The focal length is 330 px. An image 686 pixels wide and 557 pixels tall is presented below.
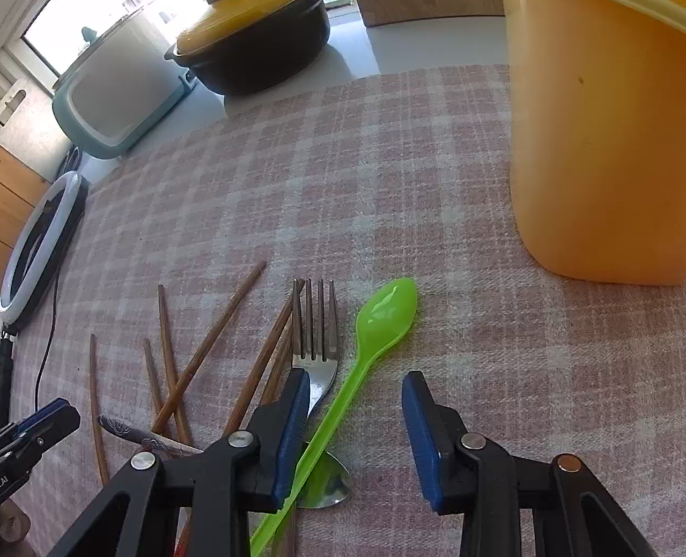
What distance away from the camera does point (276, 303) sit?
176 millimetres

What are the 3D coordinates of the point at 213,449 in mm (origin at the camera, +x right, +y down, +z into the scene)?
(-33, 42, 69)

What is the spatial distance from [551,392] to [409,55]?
281 mm

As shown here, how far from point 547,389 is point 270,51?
320 mm

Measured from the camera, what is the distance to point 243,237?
0.664 ft

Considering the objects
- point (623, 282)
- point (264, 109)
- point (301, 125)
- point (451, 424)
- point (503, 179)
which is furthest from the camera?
point (264, 109)

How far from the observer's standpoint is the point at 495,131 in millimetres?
178

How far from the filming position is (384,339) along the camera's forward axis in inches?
5.60

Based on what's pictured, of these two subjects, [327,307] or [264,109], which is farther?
[264,109]

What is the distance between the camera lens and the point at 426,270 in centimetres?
15.7

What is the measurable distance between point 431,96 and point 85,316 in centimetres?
34.6

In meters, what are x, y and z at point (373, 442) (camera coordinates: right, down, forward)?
(0.013, 0.072, 0.132)

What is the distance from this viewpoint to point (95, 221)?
29.8cm

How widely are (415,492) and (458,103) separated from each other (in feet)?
0.77

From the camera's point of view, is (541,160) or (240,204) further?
(240,204)

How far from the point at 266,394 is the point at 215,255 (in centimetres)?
10.0

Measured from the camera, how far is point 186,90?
35.0 cm

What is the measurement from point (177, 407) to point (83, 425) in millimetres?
132

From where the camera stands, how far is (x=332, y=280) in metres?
0.17

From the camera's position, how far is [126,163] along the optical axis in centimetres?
32.5

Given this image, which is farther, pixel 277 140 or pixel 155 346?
pixel 277 140

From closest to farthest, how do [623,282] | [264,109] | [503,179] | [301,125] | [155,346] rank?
[623,282], [503,179], [155,346], [301,125], [264,109]

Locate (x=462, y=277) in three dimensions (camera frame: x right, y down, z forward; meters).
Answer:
(0.056, -0.001, 0.149)
